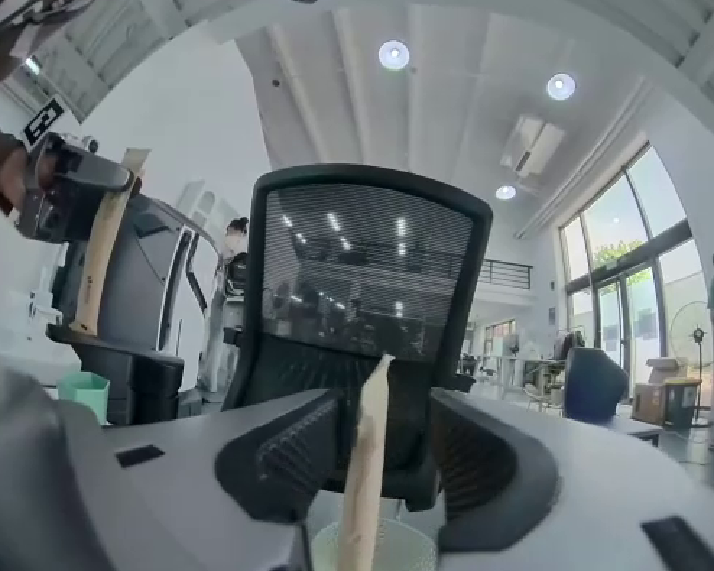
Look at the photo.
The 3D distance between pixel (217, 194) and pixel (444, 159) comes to 223.3 inches.
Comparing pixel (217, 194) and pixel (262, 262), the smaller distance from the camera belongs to pixel (262, 262).
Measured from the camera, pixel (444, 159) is 209.5 inches away.
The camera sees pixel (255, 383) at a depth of 17.8 inches.
